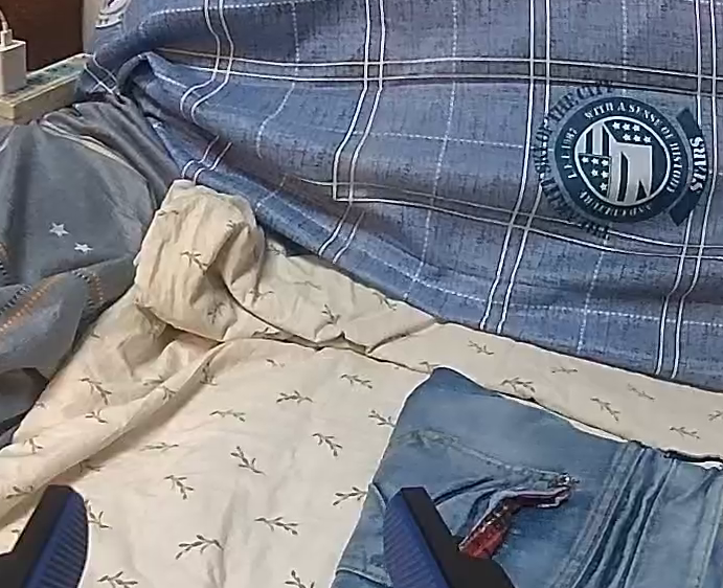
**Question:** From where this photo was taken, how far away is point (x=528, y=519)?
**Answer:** That's 32cm.

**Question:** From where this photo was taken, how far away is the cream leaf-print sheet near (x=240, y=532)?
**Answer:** That's 35cm.

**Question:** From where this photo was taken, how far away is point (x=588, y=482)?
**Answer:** That's 33cm.

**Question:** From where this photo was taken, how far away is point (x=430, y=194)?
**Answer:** That's 55cm.

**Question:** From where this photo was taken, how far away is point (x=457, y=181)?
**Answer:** That's 53cm.

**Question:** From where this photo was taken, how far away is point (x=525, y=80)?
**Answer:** That's 55cm.

